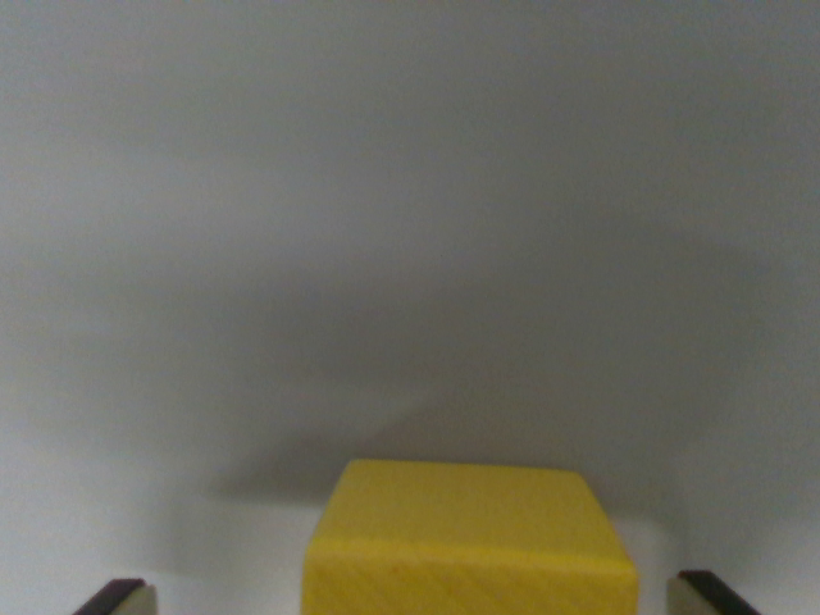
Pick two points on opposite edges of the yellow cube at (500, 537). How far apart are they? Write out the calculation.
Physical span ≈ 4.2 cm
Opposite edges: (313, 537), (618, 537)
Span in pixels = 618 - 313 = 305 px
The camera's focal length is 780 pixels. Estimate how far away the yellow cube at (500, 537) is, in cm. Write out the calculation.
Distance from the camera = focal length × physical span / span in pixels = 780 × 4.2 / 305 = 10.7 cm
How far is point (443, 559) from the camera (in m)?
0.10
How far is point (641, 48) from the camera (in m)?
0.13
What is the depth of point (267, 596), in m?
0.14
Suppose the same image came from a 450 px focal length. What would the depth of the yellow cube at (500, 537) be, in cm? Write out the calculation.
Distance from the camera = focal length × physical span / span in pixels = 450 × 4.2 / 305 = 6.2 cm
